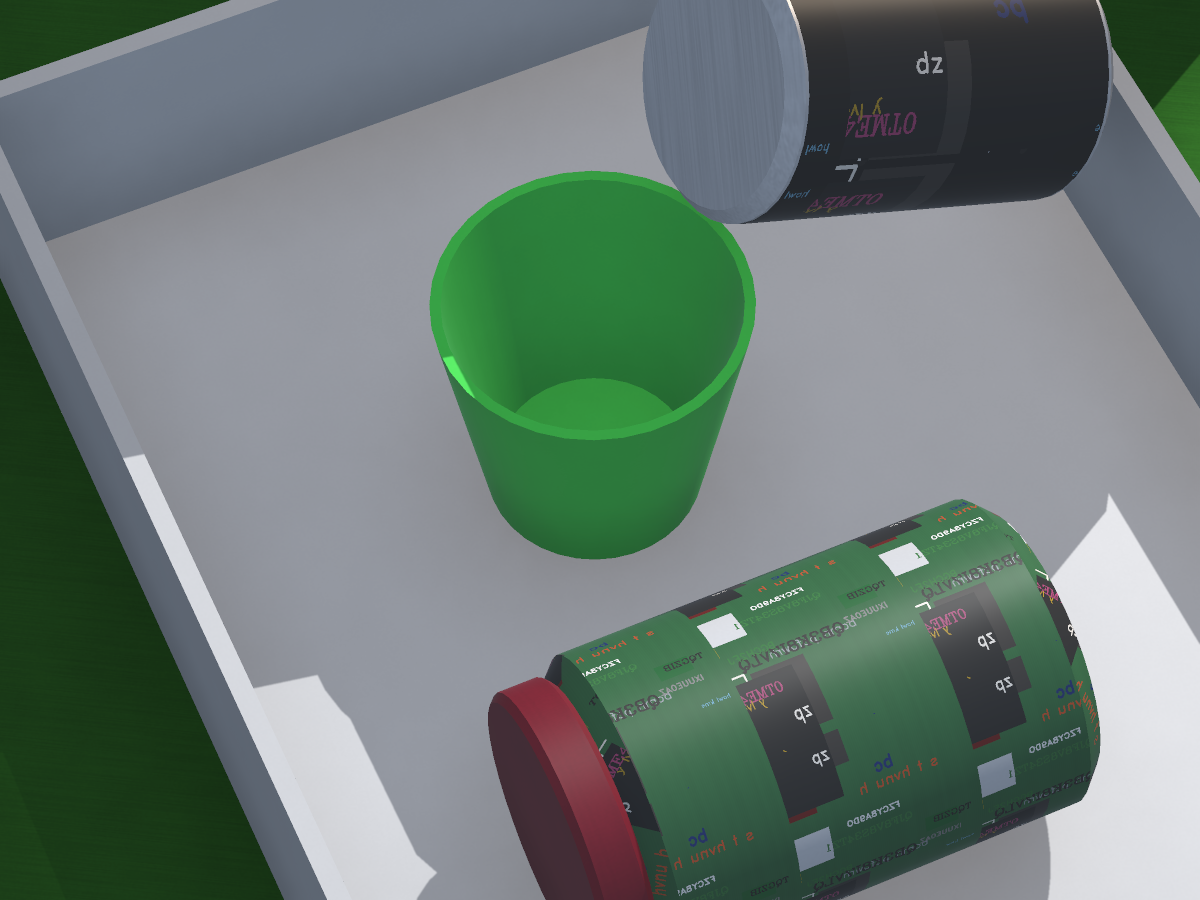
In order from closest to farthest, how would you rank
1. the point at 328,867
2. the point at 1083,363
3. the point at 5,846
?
the point at 328,867 < the point at 5,846 < the point at 1083,363

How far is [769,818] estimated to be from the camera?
110.6cm

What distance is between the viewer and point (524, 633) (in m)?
1.218

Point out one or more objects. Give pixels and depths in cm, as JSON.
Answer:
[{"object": "jar", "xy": [806, 724], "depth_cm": 110.8}]

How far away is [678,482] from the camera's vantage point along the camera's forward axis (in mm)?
1202

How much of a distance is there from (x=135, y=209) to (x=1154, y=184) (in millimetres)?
298

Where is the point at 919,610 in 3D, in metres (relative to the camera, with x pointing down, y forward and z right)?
(0.041, 1.122, 0.081)

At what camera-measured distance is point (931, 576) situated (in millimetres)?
1128

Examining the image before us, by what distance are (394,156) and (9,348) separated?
0.418 ft

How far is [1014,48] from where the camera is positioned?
3.875 feet

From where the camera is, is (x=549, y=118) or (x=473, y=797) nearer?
(x=473, y=797)

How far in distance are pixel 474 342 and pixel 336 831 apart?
0.458ft

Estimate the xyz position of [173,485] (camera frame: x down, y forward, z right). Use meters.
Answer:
(0.010, 1.245, -0.120)

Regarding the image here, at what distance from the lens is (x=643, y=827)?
110.1 centimetres

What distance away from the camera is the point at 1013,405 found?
1258mm

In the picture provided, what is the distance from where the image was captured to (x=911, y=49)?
1.163 m

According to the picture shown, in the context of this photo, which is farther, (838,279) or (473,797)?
(838,279)

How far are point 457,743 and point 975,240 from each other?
0.222 m
